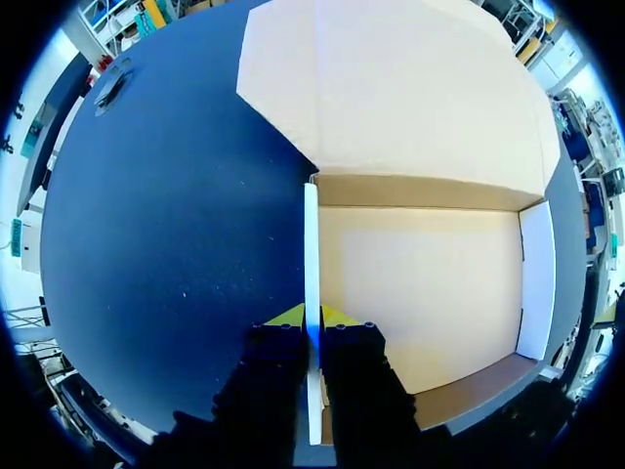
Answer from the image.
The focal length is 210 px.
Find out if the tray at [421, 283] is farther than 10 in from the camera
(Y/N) N
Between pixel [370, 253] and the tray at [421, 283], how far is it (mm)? about 39 mm
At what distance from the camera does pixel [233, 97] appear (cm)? about 13.4 cm
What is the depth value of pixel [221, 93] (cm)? about 13.5 cm
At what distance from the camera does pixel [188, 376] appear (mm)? about 100 mm
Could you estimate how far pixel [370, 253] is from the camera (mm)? about 113 mm
